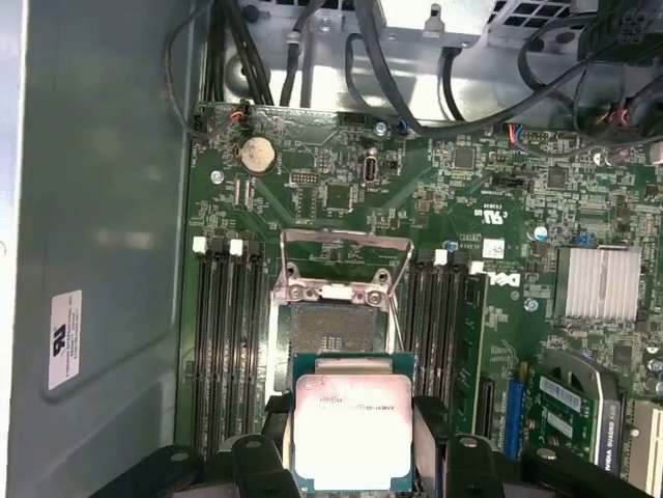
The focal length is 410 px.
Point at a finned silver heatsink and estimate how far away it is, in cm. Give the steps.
Pixel: (597, 279)
Edges: (558, 279), (638, 285)
Size in the image = sqrt((638 - 558)^2 + (285 - 279)^2) = 80 px
Real size: about 4.6 cm
Depth = focal length * real size / size in the image = 410 * 4.6 / 80 = 23.6 cm
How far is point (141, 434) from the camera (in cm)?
20.9
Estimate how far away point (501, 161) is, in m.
0.250
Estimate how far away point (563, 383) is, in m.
0.207
